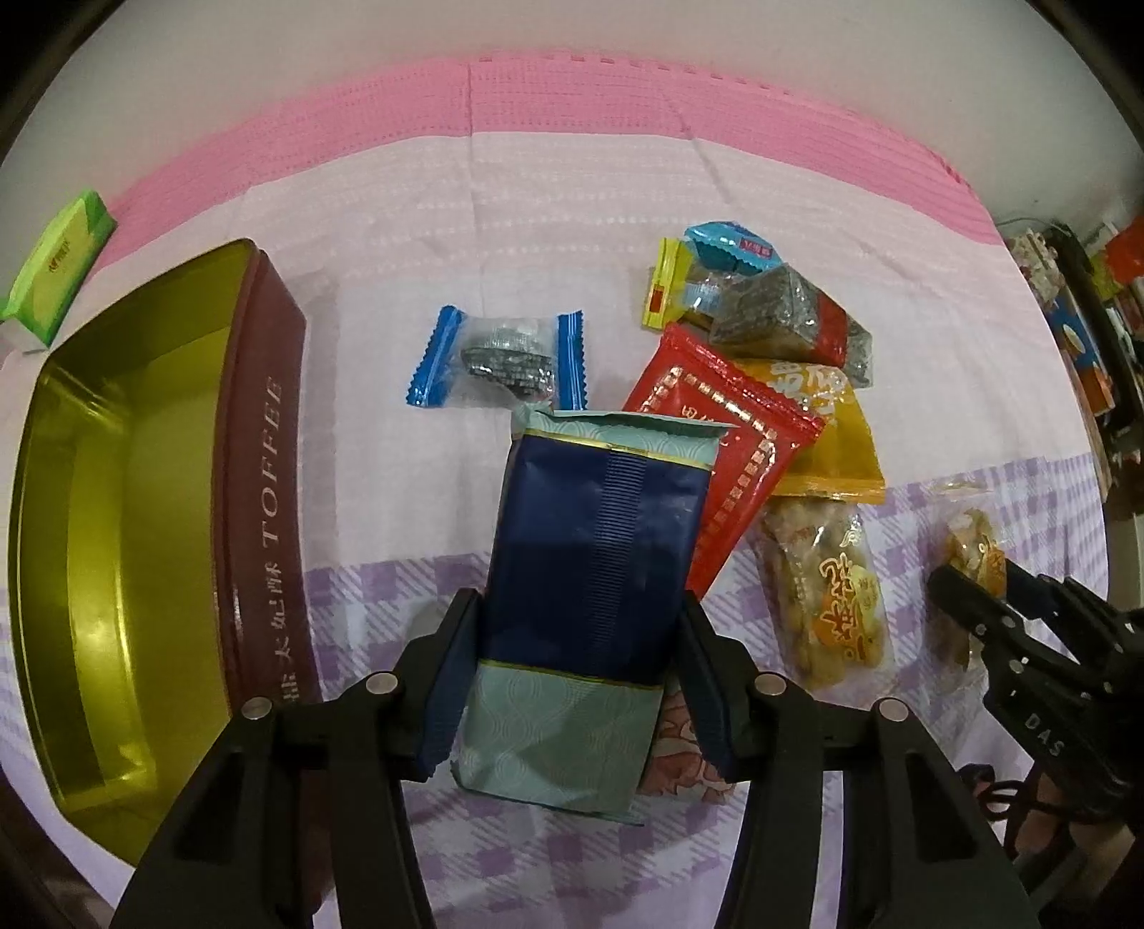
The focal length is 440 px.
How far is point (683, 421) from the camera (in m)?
0.110
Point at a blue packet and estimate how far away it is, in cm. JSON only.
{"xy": [478, 362], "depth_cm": 14.2}
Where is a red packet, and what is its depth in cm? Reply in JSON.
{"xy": [688, 381], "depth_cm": 13.1}
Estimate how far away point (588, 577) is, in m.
0.106
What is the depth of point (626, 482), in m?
0.108
